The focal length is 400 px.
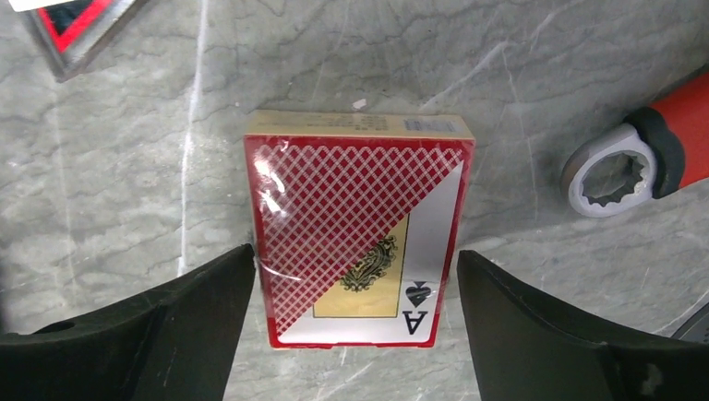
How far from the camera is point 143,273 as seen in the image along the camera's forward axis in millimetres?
162

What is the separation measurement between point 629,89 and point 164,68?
14.4 cm

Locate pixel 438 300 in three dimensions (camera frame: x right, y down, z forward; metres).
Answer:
(0.031, 0.037, 0.146)

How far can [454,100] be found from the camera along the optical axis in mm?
126

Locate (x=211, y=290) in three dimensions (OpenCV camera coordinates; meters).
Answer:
(-0.039, 0.025, 0.111)

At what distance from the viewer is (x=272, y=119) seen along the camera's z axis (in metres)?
0.121

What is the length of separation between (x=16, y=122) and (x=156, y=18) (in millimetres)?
59

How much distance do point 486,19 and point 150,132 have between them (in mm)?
109

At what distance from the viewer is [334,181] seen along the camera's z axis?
11.8cm

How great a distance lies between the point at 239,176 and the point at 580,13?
0.384 feet

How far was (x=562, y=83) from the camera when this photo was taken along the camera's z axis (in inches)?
4.85

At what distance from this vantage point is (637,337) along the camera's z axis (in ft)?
0.221

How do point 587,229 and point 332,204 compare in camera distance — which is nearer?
point 332,204

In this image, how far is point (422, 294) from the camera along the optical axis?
14.4 cm

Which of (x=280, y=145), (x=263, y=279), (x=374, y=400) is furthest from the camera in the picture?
(x=374, y=400)

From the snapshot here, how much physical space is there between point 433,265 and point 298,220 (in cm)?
4.9

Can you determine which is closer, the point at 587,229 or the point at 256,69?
the point at 256,69

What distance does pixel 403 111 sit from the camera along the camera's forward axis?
128 millimetres

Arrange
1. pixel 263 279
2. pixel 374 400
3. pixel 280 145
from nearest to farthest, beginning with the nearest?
pixel 280 145 < pixel 263 279 < pixel 374 400

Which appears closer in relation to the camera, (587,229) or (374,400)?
(587,229)

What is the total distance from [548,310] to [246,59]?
0.341 feet

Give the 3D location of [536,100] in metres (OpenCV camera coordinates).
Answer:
(0.059, -0.032, 0.126)

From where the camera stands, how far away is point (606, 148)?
0.403 feet
